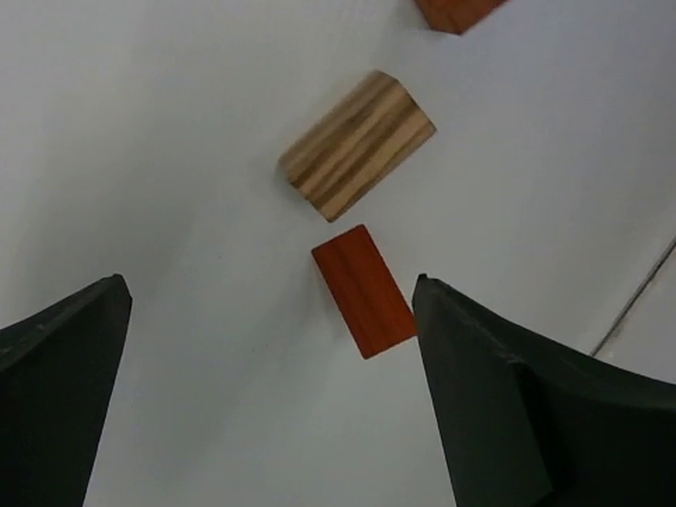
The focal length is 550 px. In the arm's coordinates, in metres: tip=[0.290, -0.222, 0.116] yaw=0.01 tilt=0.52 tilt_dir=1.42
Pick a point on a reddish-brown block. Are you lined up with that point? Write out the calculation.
Reddish-brown block: at (374, 307)
Going straight down, the gripper lands at: (256, 180)
Offset right in the picture ~ 0.052 m
Offset up in the picture ~ -0.058 m
Picture right, in the arm's axes = (cos(yaw), sin(yaw)) = (cos(0.01), sin(0.01)) = (1.000, 0.010)
Picture up, in the arm's axes = (-sin(yaw), cos(yaw)) = (-0.010, 1.000)
Move = offset right * picture right + offset up * picture up = 0.052 * (1.000, 0.010) + (-0.058) * (-0.010, 1.000) = (0.053, -0.057) m
New position = tip + move = (0.290, -0.222) + (0.053, -0.057) = (0.343, -0.279) m
Length of the move = sqrt(0.053**2 + (-0.057)**2) = 0.078 m
Lined up (within 0.02 m)? 0.078 >= 0.02, so no
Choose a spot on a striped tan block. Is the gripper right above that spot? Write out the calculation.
Striped tan block: at (374, 130)
Going straight down, the gripper lands at: (256, 180)
Offset right in the picture ~ 0.047 m
Offset up in the picture ~ 0.027 m
Picture right, in the arm's axes = (cos(yaw), sin(yaw)) = (cos(0.01), sin(0.01)) = (1.000, 0.010)
Picture up, in the arm's axes = (-sin(yaw), cos(yaw)) = (-0.010, 1.000)
Move = offset right * picture right + offset up * picture up = 0.047 * (1.000, 0.010) + 0.027 * (-0.010, 1.000) = (0.047, 0.027) m
New position = tip + move = (0.290, -0.222) + (0.047, 0.027) = (0.337, -0.195) m
Length of the move = sqrt(0.047**2 + 0.027**2) = 0.054 m
Lined up (within 0.02 m)? 0.054 >= 0.02, so no
